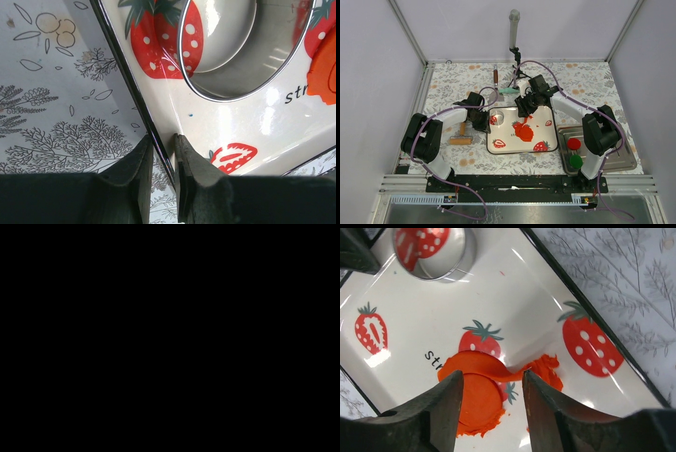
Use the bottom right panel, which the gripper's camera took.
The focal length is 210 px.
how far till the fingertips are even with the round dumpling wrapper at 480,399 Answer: 2.5 centimeters
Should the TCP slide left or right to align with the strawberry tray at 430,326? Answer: left
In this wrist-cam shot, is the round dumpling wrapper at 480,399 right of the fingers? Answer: no
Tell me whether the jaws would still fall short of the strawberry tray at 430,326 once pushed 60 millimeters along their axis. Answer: yes
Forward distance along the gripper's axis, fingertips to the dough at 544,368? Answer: 3.8 centimeters
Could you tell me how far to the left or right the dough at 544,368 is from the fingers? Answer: right: 5.1 centimeters
